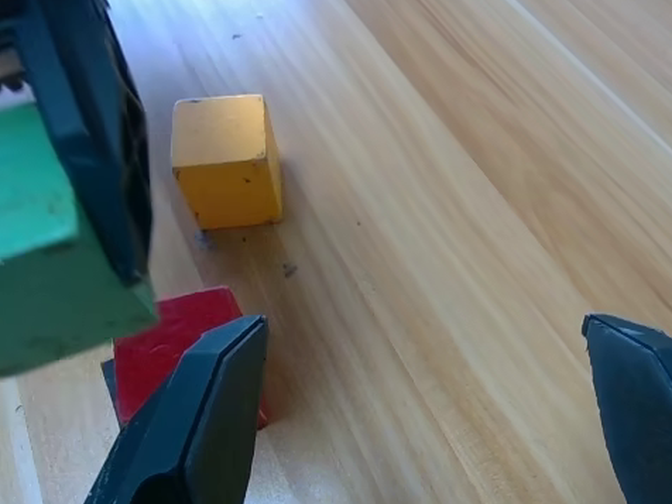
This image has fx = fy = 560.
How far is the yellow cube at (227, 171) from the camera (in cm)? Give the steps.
Physical size ≈ 5.6 cm
Opposite edges: (219, 96), (233, 226)
Apparent size = √((233 - 219)² + (226 - 96)²) = 131 px
Distance = focal length · physical size / apparent size = 560 · 5.6 / 131 = 23.9 cm
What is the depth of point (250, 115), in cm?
23.4
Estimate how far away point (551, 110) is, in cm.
28.8
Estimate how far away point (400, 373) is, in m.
0.22
